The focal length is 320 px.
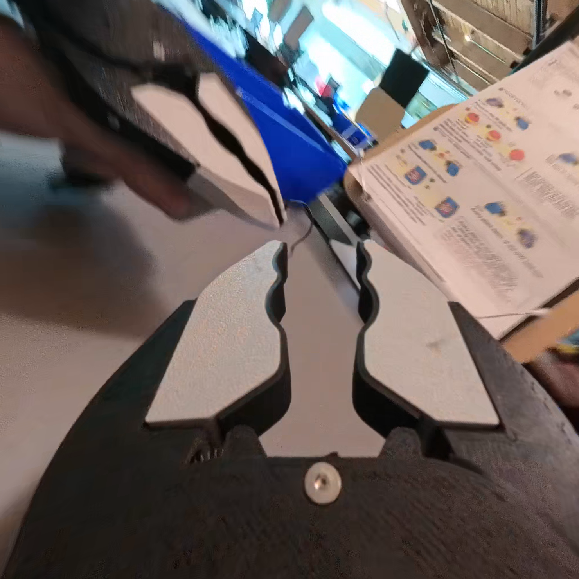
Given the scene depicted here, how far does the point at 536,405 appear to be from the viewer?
0.063 metres

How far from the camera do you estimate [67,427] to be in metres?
0.148

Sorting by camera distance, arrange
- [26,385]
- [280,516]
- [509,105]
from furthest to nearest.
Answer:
[509,105]
[26,385]
[280,516]

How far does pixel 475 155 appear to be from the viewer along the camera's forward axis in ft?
1.300

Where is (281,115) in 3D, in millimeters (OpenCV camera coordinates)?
(-14, -343, 591)

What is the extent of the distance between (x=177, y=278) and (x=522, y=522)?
0.233m

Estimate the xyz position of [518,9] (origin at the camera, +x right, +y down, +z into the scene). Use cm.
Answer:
(332.7, -409.1, 390.2)

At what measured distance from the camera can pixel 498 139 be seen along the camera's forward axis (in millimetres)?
395

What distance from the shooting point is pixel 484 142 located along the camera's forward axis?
399 mm

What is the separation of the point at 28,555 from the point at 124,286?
0.174 metres

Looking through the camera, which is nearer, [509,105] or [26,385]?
[26,385]

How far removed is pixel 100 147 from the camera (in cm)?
16.3

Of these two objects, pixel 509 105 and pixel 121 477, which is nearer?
pixel 121 477

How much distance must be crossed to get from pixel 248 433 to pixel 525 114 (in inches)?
21.98

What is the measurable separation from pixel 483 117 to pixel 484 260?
0.742ft

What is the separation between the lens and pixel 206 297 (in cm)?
9.9

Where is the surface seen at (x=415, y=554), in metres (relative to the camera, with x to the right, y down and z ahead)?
(0.017, 0.036, 0.045)

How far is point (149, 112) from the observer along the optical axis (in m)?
0.142

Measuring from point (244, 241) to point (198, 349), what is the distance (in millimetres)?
270

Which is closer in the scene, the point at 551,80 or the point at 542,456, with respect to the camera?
the point at 542,456

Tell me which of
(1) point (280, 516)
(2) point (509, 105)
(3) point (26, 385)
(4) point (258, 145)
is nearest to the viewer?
(1) point (280, 516)

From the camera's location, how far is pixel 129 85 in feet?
0.457

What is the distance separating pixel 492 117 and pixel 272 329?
511mm
